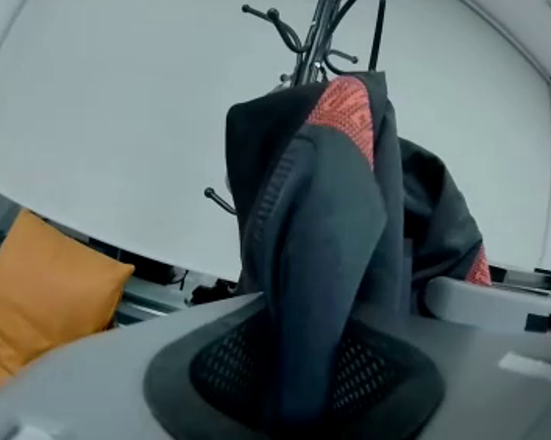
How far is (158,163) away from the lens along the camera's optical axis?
2.424ft

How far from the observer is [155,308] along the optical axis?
1024 mm

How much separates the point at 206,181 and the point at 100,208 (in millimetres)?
399

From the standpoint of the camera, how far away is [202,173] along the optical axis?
76.3 cm

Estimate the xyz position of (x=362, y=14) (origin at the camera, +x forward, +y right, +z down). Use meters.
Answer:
(0.756, 0.388, -0.895)

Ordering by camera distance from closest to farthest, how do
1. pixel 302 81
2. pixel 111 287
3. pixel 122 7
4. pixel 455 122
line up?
pixel 302 81 < pixel 111 287 < pixel 122 7 < pixel 455 122

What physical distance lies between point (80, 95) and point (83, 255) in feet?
1.988

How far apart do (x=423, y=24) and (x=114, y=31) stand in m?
1.433

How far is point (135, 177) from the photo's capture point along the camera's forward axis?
2.408 feet

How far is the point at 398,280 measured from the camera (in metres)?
0.104

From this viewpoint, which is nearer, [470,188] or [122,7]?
[122,7]

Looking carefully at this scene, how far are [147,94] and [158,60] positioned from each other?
0.140 metres

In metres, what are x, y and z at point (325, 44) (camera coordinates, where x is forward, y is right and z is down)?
(0.376, 0.098, -0.343)

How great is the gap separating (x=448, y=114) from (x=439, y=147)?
18.4 cm

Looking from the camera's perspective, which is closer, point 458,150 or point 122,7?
point 122,7

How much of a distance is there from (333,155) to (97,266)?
0.681m

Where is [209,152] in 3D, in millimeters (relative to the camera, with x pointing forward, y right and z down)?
(757, -224, -225)

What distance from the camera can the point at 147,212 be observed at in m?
0.754

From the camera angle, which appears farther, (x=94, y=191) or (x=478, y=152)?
(x=478, y=152)

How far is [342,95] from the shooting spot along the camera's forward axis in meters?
0.086

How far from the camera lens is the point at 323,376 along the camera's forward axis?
0.276 feet

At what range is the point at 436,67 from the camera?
2.713ft

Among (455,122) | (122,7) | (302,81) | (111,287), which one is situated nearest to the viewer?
(302,81)
